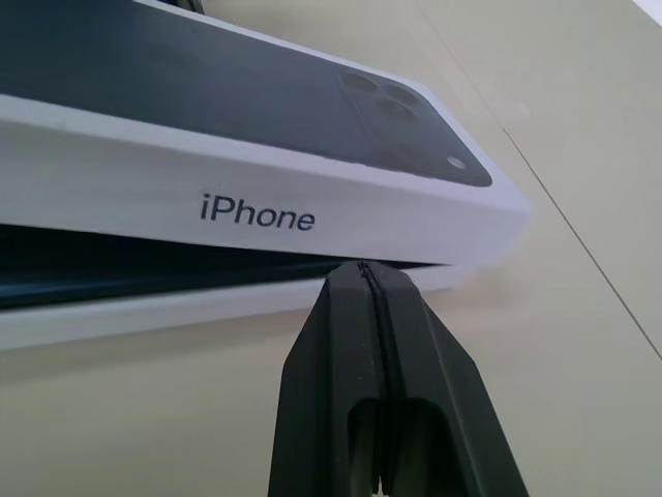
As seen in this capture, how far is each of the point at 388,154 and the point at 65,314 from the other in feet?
0.315

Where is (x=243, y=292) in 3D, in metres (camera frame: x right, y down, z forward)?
(-0.023, 0.012, 0.113)

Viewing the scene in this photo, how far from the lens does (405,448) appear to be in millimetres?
61

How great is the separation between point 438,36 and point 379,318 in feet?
0.825

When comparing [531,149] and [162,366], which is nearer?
[162,366]

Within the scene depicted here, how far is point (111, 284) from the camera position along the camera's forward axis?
0.103m

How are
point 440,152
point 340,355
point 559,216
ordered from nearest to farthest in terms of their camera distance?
point 340,355 < point 440,152 < point 559,216

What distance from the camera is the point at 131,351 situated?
0.343ft

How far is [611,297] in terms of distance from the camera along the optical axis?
17.2 cm

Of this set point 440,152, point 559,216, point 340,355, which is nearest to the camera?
point 340,355

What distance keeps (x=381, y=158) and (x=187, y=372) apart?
0.078 m

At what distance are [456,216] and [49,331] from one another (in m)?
0.114

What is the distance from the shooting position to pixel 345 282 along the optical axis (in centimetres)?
8.2

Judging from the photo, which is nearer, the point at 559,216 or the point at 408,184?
the point at 408,184

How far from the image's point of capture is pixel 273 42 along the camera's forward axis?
159mm

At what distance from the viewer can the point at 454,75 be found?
24.2 cm

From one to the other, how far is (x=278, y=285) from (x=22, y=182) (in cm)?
6.1

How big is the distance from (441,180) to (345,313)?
2.71 inches

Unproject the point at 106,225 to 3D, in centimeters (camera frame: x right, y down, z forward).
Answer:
(-4.8, -0.5, 8.9)

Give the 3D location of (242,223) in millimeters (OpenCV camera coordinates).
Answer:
(-20, -6, 98)

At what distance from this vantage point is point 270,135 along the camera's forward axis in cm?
10.2

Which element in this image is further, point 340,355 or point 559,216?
point 559,216

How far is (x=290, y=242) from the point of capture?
104 mm
